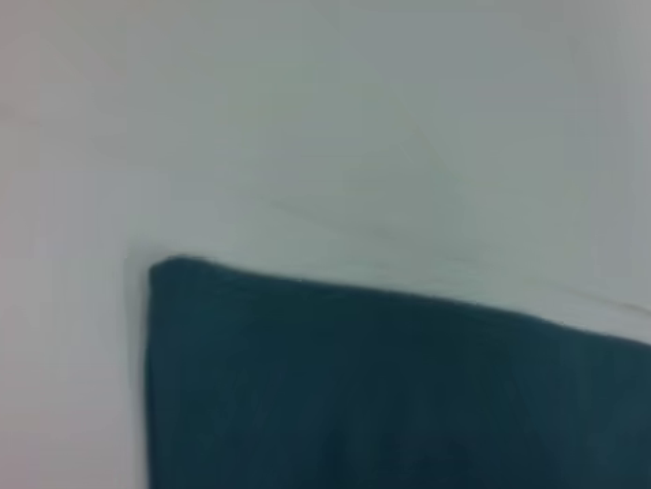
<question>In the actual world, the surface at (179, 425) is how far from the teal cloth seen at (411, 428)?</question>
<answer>approximately 93 millimeters</answer>
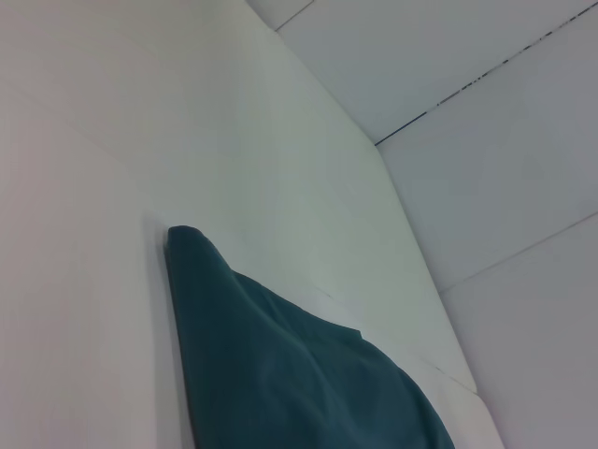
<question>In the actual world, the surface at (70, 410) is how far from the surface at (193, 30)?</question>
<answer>approximately 496 millimeters</answer>
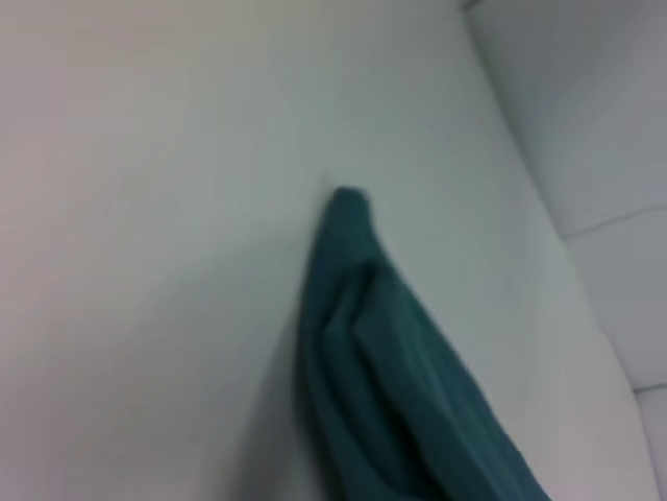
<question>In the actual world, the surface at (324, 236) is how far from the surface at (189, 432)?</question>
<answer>approximately 131 millimeters</answer>
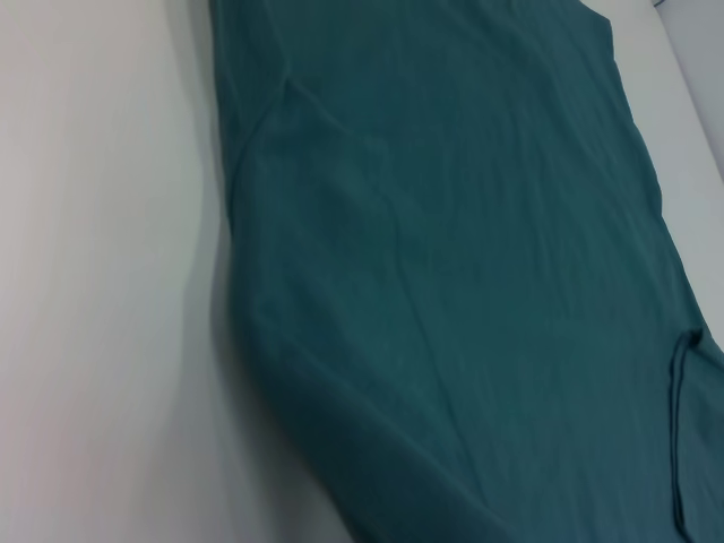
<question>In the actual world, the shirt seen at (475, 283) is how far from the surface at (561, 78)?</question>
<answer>approximately 315 millimeters</answer>
